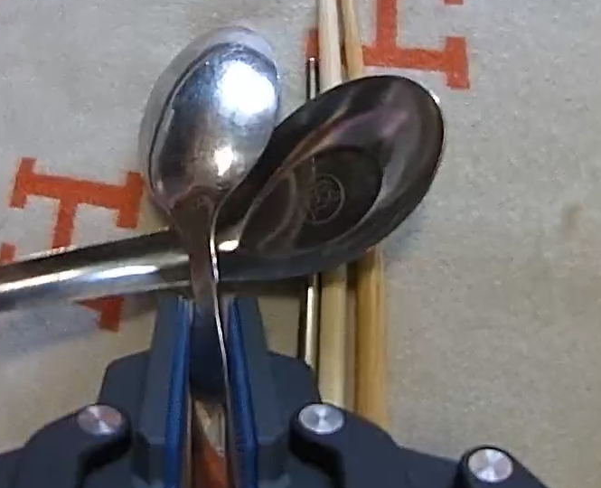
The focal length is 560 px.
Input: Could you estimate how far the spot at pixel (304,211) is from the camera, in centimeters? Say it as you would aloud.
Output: twelve centimetres
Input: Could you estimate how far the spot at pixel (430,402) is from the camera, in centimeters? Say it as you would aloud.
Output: twelve centimetres
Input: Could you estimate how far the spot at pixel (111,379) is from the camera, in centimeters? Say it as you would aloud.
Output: nine centimetres
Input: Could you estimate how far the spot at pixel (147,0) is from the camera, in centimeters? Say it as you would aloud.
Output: sixteen centimetres
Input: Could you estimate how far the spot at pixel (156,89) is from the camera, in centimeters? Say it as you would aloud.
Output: fifteen centimetres
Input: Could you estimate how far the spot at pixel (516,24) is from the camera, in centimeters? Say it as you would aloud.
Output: fourteen centimetres
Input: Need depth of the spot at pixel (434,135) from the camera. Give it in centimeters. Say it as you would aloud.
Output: eleven centimetres
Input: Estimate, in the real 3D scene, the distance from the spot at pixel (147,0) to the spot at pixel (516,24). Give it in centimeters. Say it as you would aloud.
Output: twelve centimetres
